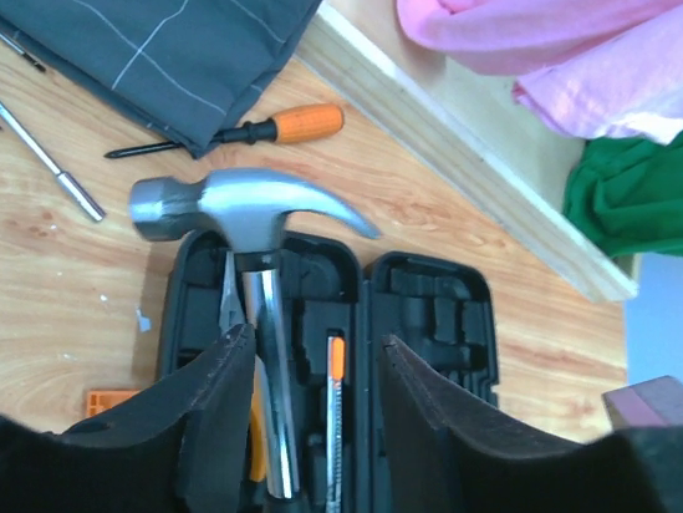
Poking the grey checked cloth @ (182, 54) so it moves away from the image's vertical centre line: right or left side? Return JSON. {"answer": "right"}
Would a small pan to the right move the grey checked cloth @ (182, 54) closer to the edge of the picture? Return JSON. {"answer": "yes"}
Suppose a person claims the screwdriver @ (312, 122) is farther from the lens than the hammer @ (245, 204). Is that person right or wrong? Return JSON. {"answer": "right"}
